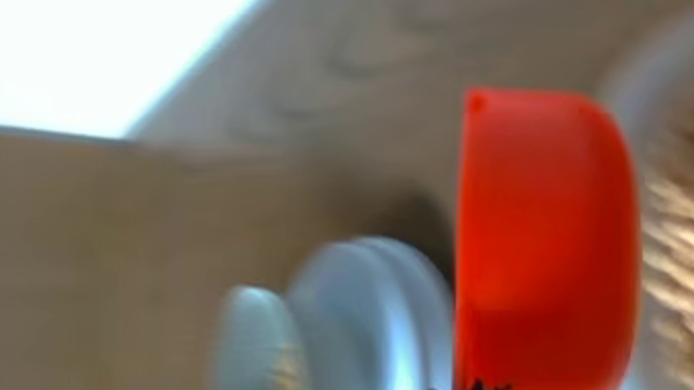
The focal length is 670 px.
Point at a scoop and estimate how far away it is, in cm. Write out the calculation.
Pixel: (545, 200)
Edge pixels: (456, 252), (638, 260)
Apparent span = √((638 − 456)² + (260 − 252)²) = 182 px
Actual span ≈ 3.0 cm
Depth = focal length × actual span ÷ apparent span = 670 × 3.0 ÷ 182 = 11.0 cm
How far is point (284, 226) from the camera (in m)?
0.523
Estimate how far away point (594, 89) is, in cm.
28.0
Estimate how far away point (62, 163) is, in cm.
99.2
